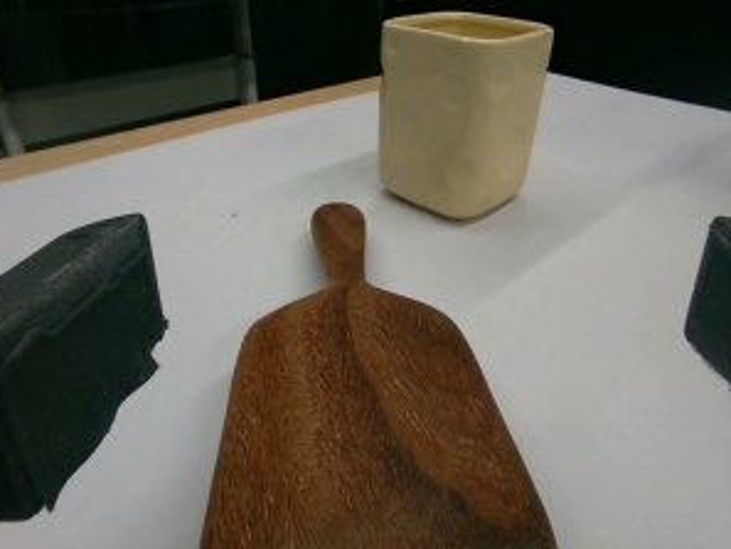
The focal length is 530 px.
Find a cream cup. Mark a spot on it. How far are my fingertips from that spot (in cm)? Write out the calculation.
Where the fingertips would meet: at (435, 284), depth ≈ 11.2 cm
Cream cup: at (463, 112), depth ≈ 29.2 cm
Ahead = object depth − fingertip depth = 29.2 − 11.2 = 18.0 cm
Right of the fingertips ≈ 3.3 cm
Down from the fingertips ≈ -8.4 cm
Straight-line distance = √(ahead² + right² + down²) = √(18.0² + 3.3² + (-8.4)²) = 20.1 cm
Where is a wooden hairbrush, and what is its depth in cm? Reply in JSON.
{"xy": [377, 412], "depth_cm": 14.4}
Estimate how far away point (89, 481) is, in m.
0.17
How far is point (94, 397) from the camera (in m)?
0.07
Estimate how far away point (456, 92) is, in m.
0.29
